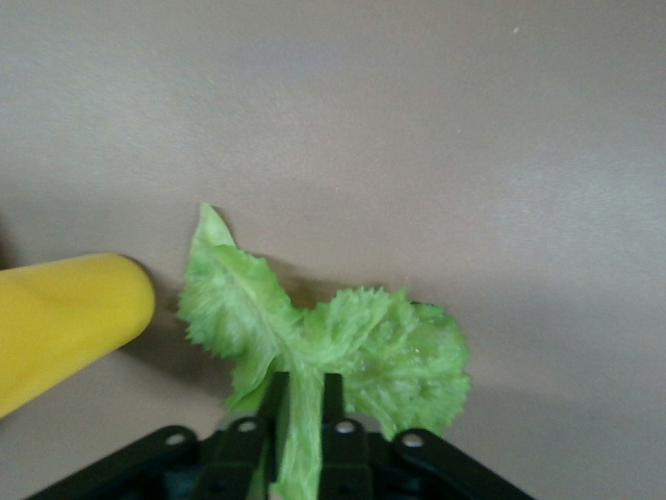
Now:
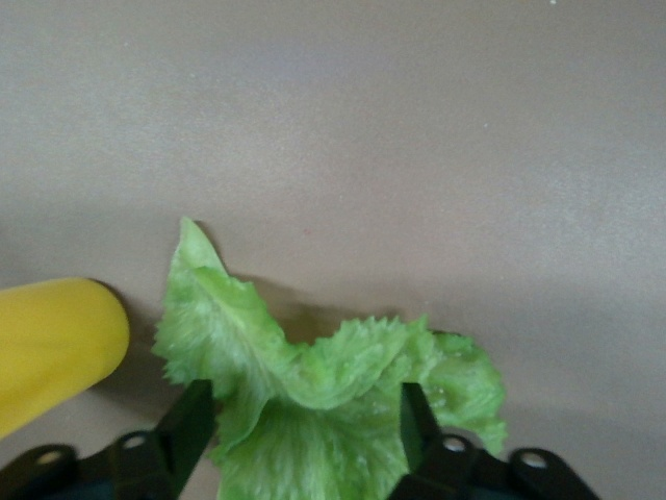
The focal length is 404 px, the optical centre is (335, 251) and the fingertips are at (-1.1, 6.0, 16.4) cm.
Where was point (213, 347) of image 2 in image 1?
[228, 313]
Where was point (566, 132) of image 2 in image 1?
[524, 139]
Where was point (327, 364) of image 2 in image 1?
[325, 325]
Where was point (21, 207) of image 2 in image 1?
[58, 192]
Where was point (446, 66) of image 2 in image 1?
[427, 79]
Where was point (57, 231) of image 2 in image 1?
[91, 213]
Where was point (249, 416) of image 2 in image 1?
[258, 370]
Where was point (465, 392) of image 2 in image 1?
[436, 351]
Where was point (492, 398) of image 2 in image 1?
[458, 357]
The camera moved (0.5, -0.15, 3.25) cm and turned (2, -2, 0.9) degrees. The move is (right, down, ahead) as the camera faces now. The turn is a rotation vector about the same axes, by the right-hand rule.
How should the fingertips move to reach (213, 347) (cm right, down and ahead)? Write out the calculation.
Match in image 1: (228, 313)
Lens distortion: small
Without the rotation = (228, 313) rotated by (-2, 2, -0.9) degrees = (243, 328)
Parallax in x = 243 − 213 = 30 px
Pixels from centre = 243 − 335 = -92 px
Depth = (focal length × move right − pixels from centre × move ahead) / parallax = (404 × 0.5 − (-92) × 3.25) / 30 = (202 − (-299)) / 30 = 501 / 30 = 16.7 cm
Right of the camera = (x − centre x) × depth / focal length = (213 − 335) × 16.7 / 404 = -5.0 cm
Down from the camera = (y − centre y) × depth / focal length = (347 − 251) × 16.7 / 404 = 4.0 cm
From the fingertips = (right, down, depth) − fingertips = (-5.0, 4.0, 16.7) − (-1.1, 6.0, 16.4) = (-3.9, -2.0, 0.3) cm
Between the fingers? no
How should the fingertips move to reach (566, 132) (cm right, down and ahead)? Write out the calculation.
Match in image 1: (524, 139)
Lens distortion: small
Without the rotation = (524, 139) rotated by (-2, 2, -0.9) degrees = (538, 149)
Parallax in x = 538 − 566 = -28 px
Pixels from centre = 538 − 335 = 203 px
Depth = (focal length × move right − pixels from centre × move ahead) / parallax = (404 × 0.5 − 203 × 3.25) / (-28) = (202 − 659.75) / (-28) = -457.75 / (-28) = 16.3 cm
Right of the camera = (x − centre x) × depth / focal length = (566 − 335) × 16.3 / 404 = 9.3 cm
Down from the camera = (y − centre y) × depth / focal length = (132 − 251) × 16.3 / 404 = -4.8 cm
From the fingertips = (right, down, depth) − fingertips = (9.3, -4.8, 16.3) − (-1.1, 6.0, 16.4) = (10.4, -10.8, -0.1) cm
Between the fingers? no
